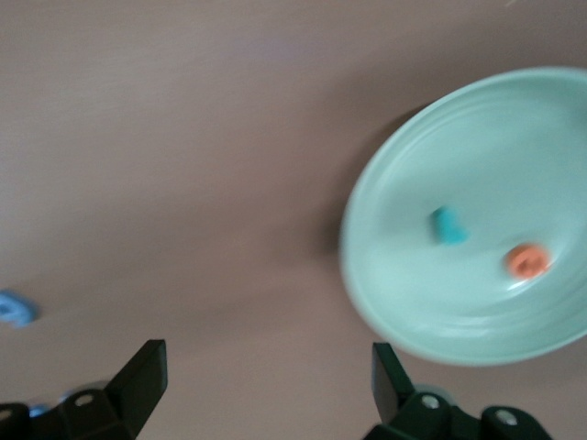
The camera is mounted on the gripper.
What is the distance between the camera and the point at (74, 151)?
About 24.4 centimeters.
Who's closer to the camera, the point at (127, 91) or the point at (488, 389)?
The point at (127, 91).
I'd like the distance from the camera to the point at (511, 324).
About 26.1 centimeters.
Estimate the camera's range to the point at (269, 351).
About 30.3 centimeters.
